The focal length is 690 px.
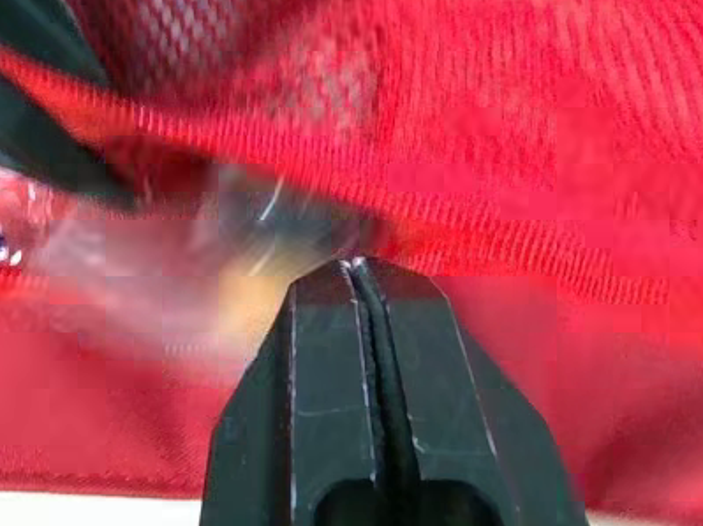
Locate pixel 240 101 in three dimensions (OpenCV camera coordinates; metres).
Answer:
(-0.021, -0.031, 0.127)

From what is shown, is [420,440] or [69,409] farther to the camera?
[69,409]

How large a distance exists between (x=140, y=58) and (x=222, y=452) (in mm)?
98

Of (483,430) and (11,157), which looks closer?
(483,430)

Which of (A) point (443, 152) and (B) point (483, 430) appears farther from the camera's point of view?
(A) point (443, 152)

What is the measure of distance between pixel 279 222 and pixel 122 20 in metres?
0.06

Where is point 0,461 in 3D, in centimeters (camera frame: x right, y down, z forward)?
(-6.7, 3.8, 12.6)

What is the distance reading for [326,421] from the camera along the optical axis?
63 millimetres

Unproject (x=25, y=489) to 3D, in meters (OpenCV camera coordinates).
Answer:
(-0.063, 0.044, 0.128)

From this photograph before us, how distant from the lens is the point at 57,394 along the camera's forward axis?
0.13m

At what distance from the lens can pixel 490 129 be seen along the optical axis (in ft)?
0.40

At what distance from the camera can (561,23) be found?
123 mm

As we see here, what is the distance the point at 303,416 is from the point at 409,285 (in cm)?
2.4

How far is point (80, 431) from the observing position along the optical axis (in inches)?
5.02

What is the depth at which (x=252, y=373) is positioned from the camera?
7.0cm

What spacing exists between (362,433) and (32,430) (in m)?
0.09

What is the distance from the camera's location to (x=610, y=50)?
122 mm

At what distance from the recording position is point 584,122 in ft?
0.40

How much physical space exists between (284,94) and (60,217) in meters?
0.05

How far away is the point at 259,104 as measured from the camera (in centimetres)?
12.5

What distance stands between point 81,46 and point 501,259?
0.08 m
